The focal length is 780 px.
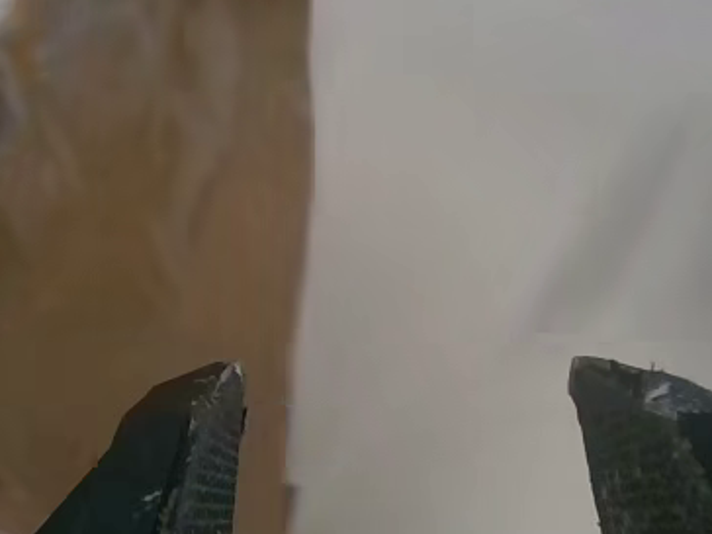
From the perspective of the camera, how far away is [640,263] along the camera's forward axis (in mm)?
336

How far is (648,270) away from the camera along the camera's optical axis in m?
0.334

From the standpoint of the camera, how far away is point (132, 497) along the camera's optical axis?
68mm

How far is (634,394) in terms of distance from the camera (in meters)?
0.085

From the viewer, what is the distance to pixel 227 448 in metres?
0.092

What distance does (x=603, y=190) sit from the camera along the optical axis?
1.194 ft

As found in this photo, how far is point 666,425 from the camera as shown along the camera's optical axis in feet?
0.252

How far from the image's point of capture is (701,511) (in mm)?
68

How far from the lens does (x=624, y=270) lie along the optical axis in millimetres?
331

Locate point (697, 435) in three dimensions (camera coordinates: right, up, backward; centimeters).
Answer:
(3.3, -1.6, -7.3)
